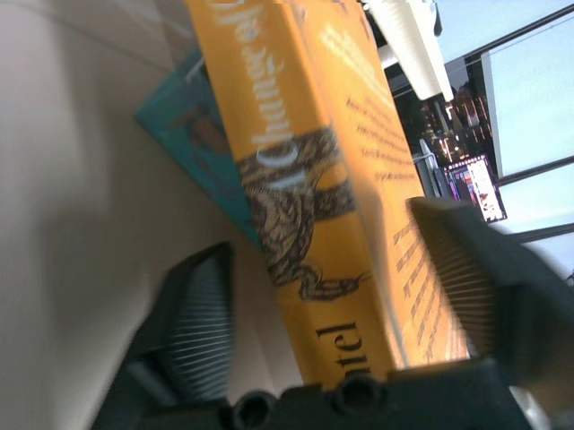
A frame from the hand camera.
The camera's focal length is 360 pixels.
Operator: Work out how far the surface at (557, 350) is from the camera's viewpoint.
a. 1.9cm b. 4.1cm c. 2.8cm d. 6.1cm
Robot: d
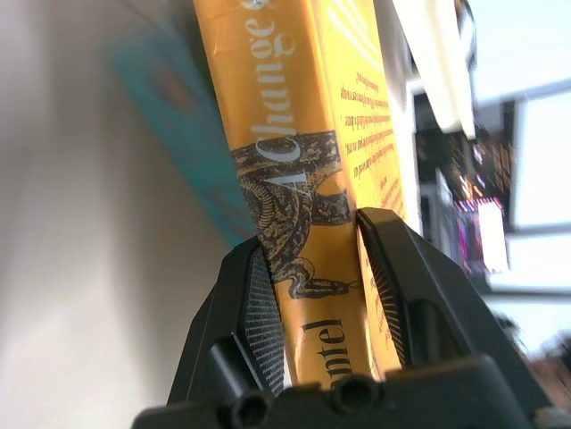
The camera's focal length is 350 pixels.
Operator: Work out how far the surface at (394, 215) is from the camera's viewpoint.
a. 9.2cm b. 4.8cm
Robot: a
